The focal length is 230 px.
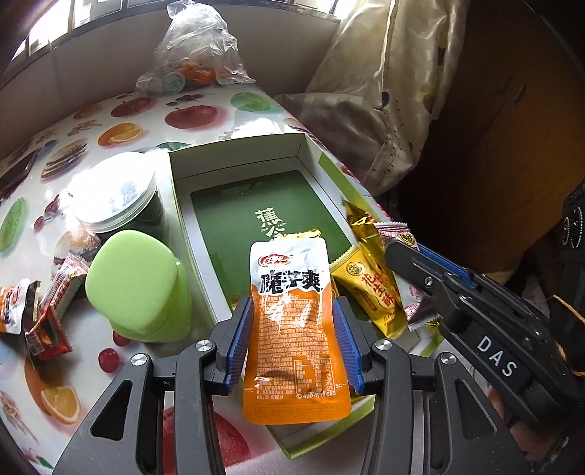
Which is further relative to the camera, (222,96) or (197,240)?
(222,96)

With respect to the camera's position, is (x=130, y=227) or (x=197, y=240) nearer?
(x=130, y=227)

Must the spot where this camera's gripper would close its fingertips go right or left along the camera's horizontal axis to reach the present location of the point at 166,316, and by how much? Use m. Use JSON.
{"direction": "left", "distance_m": 0.061}

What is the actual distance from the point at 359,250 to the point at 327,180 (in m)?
0.08

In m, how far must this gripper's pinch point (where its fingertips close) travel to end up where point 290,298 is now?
0.005

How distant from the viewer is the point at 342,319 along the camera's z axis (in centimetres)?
9.8

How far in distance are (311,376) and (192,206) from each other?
0.541 feet

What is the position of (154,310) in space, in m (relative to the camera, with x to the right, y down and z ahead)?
(-0.061, 0.029, 0.085)

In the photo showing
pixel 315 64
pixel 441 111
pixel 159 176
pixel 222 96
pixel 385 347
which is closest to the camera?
pixel 385 347

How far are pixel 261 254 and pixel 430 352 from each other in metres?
0.15

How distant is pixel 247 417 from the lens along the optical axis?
0.284 feet

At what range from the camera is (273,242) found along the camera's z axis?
0.15 meters

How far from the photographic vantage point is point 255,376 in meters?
0.10

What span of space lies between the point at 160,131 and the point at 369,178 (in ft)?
1.53

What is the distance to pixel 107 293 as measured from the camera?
7.8 cm

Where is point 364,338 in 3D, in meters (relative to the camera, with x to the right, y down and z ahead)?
(0.030, 0.038, 0.082)

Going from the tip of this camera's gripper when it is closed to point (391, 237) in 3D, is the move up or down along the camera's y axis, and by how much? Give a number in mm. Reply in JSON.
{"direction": "up", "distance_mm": 40}

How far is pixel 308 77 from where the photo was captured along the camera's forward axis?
1.761 feet

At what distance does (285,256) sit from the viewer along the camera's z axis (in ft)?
0.48

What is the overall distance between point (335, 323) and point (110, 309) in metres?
0.11

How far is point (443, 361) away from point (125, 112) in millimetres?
491

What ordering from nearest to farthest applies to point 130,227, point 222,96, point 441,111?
point 130,227, point 222,96, point 441,111

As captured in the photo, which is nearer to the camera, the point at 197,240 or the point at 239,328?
the point at 239,328

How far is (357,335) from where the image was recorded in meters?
0.08

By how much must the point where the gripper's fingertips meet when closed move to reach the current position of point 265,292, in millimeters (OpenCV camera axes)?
(-14, -7, 0)

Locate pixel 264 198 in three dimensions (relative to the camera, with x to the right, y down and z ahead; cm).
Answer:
(-2.5, -4.5, 20.9)

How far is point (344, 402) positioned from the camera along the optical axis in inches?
3.61
